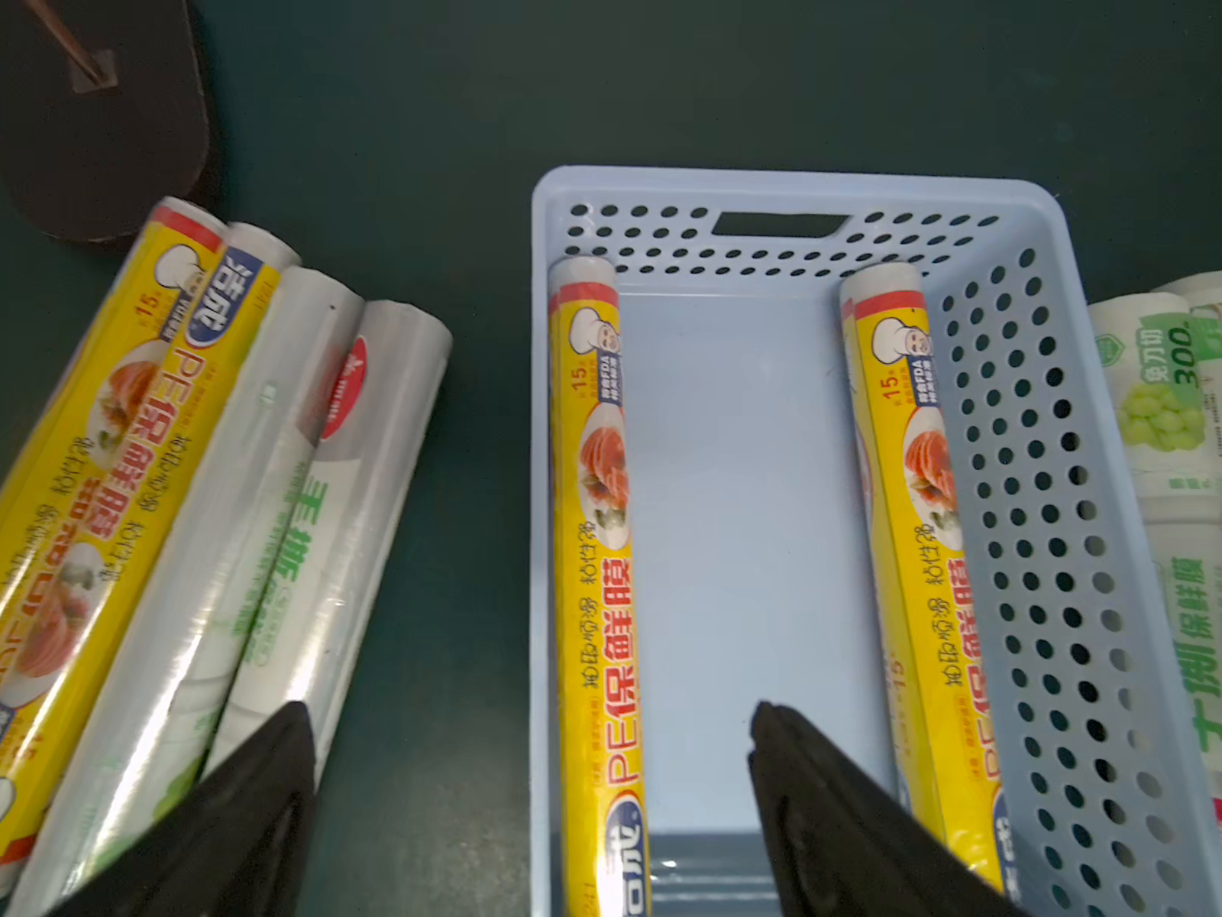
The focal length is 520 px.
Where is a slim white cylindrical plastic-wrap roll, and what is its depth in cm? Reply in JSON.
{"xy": [315, 609], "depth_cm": 22.6}
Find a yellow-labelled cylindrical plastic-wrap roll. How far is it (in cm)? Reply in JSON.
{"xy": [952, 794], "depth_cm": 22.6}
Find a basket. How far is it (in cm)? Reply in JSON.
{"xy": [732, 250], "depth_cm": 27.9}
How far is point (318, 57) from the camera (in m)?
0.344
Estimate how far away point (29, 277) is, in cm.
30.2
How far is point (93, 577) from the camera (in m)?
0.233
